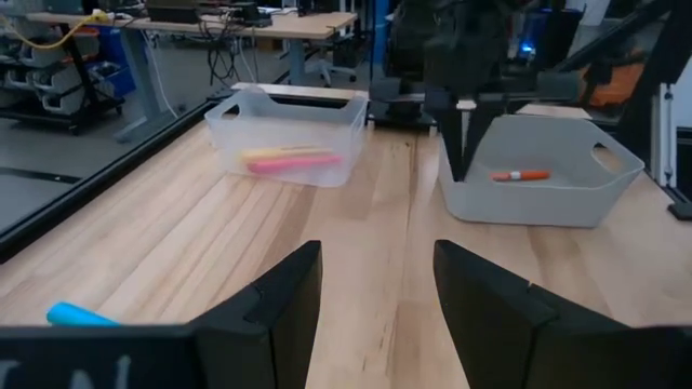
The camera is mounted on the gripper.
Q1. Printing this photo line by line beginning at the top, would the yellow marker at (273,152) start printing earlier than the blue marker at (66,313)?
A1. yes

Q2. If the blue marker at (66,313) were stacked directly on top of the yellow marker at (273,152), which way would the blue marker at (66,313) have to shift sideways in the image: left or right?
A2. right

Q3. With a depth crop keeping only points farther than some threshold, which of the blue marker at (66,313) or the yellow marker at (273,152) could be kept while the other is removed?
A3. the yellow marker

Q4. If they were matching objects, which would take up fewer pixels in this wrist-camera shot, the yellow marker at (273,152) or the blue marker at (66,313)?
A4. the yellow marker

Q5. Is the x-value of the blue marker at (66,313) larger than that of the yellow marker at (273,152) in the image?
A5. no

